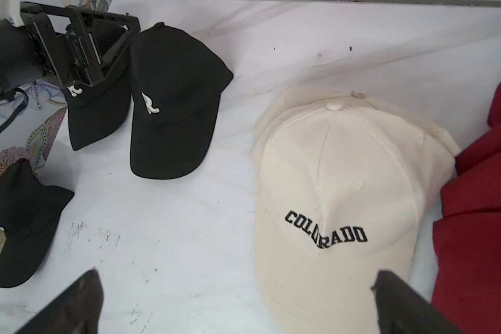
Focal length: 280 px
### Teleop check — nudging the hand 800 mm forward, would it still be short of the black cap located at [181, 77]? Answer yes or no.
no

### Is the black cap located at [181, 77] found on the right side of the jaws from the camera's view? Answer yes or no.
no

